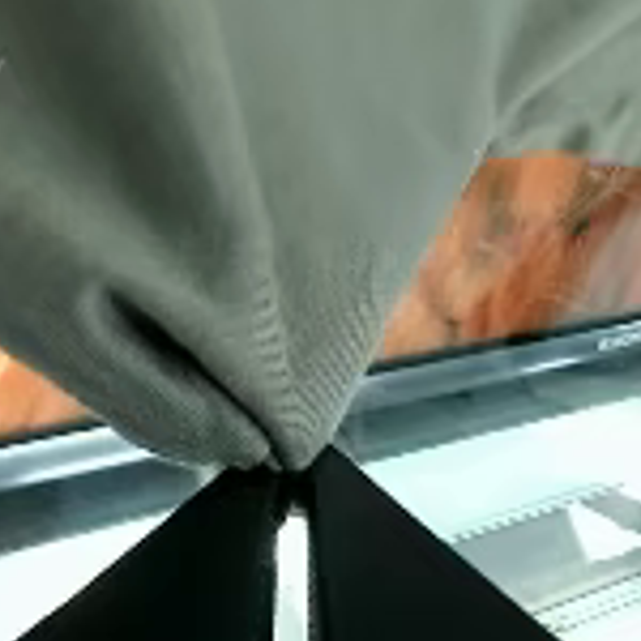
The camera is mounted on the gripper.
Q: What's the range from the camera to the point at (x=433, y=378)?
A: Approximately 36.9 centimeters.
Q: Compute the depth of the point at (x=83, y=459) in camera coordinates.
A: Approximately 30.1 centimeters.
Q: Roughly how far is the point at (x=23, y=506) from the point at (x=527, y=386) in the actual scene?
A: Approximately 19.5 centimeters.
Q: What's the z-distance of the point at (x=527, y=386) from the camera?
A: Approximately 39.4 centimeters.
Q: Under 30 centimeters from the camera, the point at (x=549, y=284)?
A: No.
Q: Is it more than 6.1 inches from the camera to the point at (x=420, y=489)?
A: Yes.
